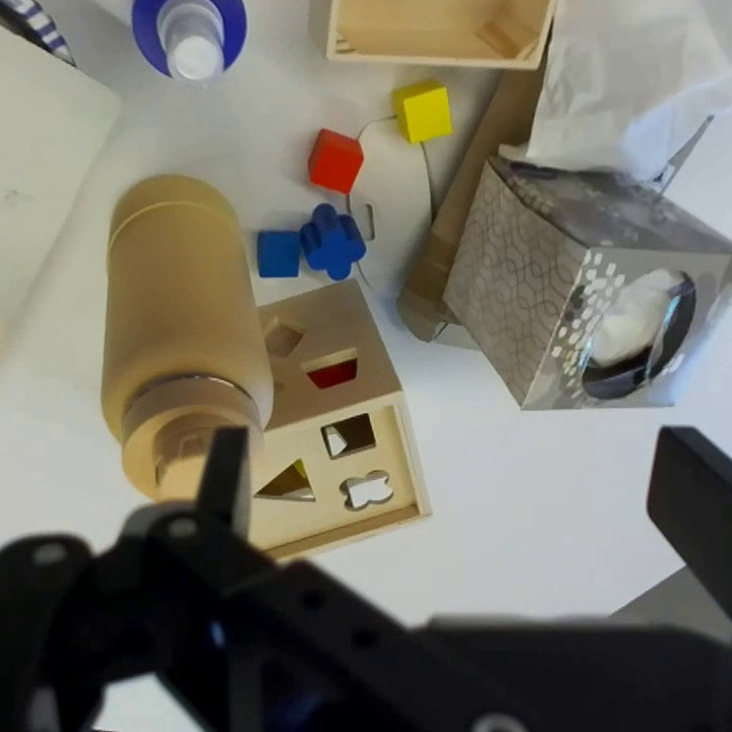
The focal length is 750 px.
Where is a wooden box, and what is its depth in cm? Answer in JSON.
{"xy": [327, 401], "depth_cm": 49.2}
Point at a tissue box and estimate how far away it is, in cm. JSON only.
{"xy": [607, 296], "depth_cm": 42.6}
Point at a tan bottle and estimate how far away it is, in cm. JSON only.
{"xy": [180, 296], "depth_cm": 39.7}
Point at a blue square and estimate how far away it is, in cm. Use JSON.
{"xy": [279, 252], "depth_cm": 54.1}
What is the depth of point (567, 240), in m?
0.420
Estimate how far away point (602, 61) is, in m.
0.448
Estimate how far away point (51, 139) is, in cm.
44.2
